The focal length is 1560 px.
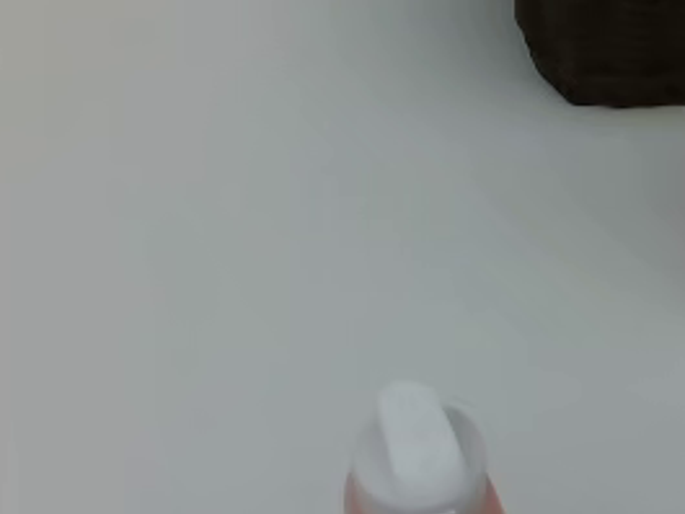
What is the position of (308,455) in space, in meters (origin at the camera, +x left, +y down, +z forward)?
(0.010, 0.057, 0.450)

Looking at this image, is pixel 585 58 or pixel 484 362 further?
pixel 585 58

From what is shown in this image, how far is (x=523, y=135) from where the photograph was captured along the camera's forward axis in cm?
53.3

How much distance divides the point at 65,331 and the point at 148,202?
5.8 centimetres

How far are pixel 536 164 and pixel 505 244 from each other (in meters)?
0.038

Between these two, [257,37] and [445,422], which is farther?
[257,37]

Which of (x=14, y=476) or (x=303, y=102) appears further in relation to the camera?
(x=303, y=102)

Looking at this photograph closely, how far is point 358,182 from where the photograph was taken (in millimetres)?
524

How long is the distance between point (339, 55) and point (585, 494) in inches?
8.07

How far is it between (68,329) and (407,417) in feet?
0.654

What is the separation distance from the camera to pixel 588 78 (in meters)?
0.525

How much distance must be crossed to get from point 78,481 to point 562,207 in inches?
6.95

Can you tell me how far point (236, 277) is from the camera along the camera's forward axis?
0.499 metres

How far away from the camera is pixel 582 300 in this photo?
1.580ft

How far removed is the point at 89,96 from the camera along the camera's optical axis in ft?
1.841

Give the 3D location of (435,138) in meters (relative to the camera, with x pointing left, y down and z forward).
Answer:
(-0.032, -0.041, 0.536)

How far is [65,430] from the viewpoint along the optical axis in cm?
46.3

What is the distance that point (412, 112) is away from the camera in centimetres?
54.5

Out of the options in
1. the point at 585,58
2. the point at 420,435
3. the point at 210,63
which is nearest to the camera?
the point at 420,435

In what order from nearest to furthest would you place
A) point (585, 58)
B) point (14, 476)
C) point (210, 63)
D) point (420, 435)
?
point (420, 435)
point (14, 476)
point (585, 58)
point (210, 63)

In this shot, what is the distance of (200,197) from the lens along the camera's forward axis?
52.4 centimetres

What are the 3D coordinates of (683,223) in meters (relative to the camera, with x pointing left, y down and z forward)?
(-0.110, -0.011, 0.500)

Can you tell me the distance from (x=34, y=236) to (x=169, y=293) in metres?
0.052
